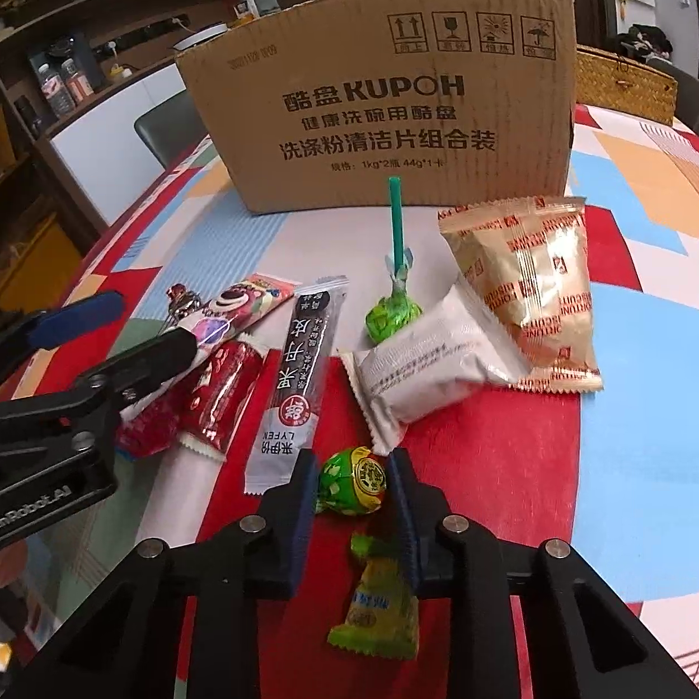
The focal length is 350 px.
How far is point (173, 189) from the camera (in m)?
0.361
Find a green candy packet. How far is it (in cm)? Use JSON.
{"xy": [379, 608], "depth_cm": 9.2}
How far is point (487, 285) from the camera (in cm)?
12.6
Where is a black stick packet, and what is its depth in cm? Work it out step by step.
Position in the image: (300, 373)
Endpoints: (276, 380), (322, 393)
Span in pixels = sqrt((322 - 276)**2 + (393 - 380)**2) = 48 px
Physical span ~ 2.1 cm
Distance = focal length * physical span / span in pixels = 350 * 2.1 / 48 = 15.3 cm
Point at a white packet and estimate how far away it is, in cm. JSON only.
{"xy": [432, 361], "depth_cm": 11.6}
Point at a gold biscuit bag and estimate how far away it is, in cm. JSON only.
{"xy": [533, 283], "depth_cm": 11.6}
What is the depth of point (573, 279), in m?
0.112
